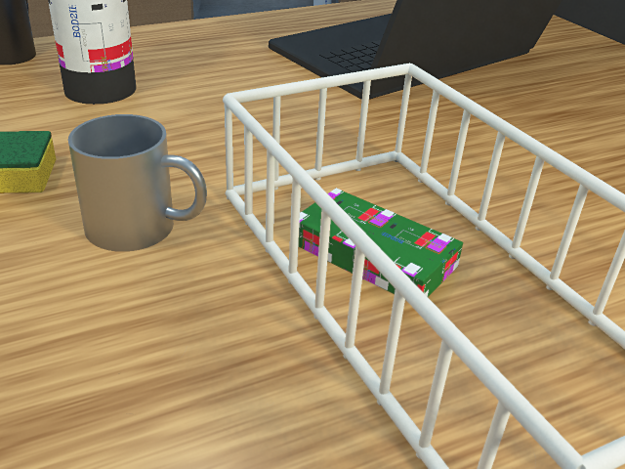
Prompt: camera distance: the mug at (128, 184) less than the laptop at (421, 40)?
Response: Yes.

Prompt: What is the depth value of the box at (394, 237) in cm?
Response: 55.6 centimeters.

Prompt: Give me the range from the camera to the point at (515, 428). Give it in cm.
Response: 43.8 centimeters.

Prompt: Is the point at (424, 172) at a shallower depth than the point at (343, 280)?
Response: No.

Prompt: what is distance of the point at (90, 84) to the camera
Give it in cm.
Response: 78.0 centimeters.

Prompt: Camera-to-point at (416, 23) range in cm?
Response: 77.6 centimeters.

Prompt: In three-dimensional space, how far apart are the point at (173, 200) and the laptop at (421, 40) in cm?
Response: 37.2 centimeters.

